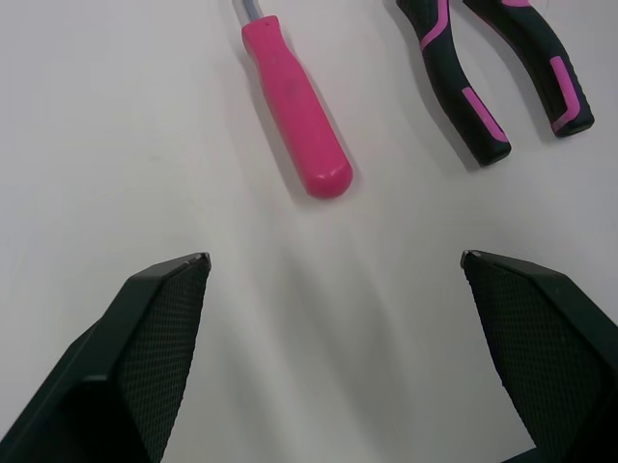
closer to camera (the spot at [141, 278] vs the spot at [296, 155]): The spot at [141, 278].
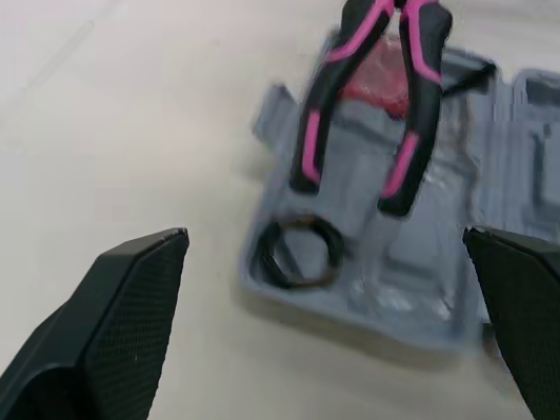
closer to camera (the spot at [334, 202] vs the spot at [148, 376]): The spot at [148, 376].
